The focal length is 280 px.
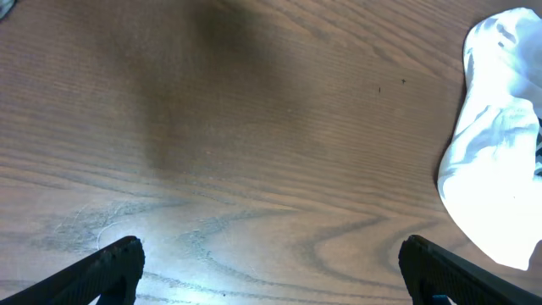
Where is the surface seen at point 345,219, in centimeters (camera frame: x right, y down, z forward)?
(7.7, 7.2, 29.6)

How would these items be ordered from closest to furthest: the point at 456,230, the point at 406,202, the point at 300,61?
the point at 300,61 → the point at 406,202 → the point at 456,230

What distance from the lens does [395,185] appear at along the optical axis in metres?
0.319

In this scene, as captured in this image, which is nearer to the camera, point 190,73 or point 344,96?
point 190,73

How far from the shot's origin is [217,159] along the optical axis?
252 millimetres

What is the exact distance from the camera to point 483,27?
36.9 centimetres

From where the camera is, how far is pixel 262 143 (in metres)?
0.267

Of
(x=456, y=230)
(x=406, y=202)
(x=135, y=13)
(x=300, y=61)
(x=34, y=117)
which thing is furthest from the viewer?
(x=456, y=230)

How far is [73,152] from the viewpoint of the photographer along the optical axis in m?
0.214

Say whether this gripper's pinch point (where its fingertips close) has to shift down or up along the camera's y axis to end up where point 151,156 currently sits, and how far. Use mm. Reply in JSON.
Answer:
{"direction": "up", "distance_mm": 31}

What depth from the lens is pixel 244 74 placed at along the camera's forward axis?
0.858ft

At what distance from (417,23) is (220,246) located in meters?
0.343

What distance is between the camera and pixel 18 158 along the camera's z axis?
0.664 ft

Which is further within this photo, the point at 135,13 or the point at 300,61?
the point at 300,61

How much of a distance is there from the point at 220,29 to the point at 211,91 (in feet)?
0.194

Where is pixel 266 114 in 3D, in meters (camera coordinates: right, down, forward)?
(-0.007, -0.037, 0.268)

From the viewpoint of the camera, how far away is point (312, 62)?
0.939ft

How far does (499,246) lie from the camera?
1.226 feet

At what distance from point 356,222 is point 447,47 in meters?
0.256

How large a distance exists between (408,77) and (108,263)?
0.349 metres

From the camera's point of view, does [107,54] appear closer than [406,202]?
Yes

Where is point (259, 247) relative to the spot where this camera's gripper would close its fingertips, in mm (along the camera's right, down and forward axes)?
(-12, 57, 168)

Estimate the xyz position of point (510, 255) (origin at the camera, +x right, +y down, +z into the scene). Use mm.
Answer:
(332, 143, 381)

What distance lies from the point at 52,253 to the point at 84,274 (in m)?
0.194

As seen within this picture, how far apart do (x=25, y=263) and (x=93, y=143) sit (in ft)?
0.328

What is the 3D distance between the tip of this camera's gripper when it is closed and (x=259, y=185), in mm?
170

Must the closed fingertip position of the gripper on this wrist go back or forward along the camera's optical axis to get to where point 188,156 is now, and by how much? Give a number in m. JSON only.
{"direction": "forward", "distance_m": 0.148}
